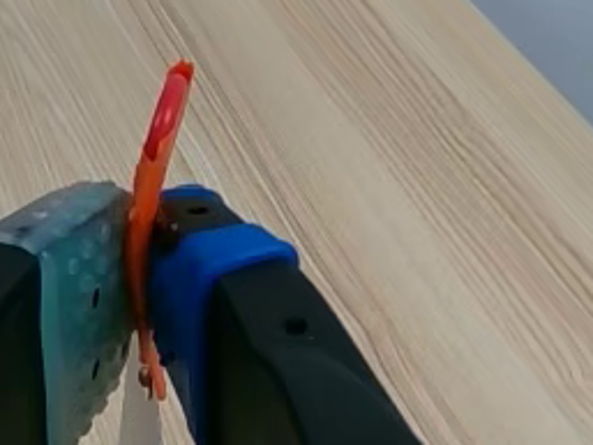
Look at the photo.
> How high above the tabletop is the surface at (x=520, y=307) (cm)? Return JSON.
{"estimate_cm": 0.0}
